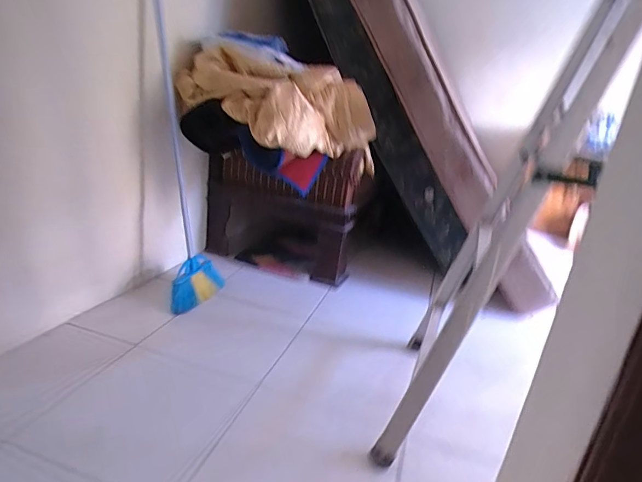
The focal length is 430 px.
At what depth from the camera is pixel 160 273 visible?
5.414ft

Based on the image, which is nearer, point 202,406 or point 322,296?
point 202,406

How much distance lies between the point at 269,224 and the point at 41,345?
91.6 cm

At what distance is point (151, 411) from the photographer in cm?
107.8

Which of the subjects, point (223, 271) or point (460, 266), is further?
point (223, 271)

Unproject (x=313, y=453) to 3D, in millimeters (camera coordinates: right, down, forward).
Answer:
(-17, 487, 981)

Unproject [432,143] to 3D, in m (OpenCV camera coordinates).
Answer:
(0.435, -0.378, 1.668)

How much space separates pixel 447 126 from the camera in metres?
1.629

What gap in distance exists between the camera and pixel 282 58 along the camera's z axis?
4.577 ft

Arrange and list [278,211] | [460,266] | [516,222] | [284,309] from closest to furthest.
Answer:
[516,222]
[460,266]
[284,309]
[278,211]

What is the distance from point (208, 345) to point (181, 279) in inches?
11.52

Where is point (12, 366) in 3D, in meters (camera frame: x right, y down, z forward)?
(-0.825, 0.335, 1.149)

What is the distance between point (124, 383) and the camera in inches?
45.36

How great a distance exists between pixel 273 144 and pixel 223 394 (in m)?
0.739

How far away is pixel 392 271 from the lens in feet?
6.666

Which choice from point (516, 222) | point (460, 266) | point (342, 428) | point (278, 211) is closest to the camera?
point (516, 222)

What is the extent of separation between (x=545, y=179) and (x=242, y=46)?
102.8cm

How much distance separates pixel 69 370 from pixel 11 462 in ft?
1.031

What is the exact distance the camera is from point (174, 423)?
41.18 inches

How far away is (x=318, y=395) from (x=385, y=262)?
3.416 ft

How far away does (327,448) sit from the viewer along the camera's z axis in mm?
995

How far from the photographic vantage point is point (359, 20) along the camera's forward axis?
72.19 inches

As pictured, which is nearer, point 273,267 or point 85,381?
point 85,381
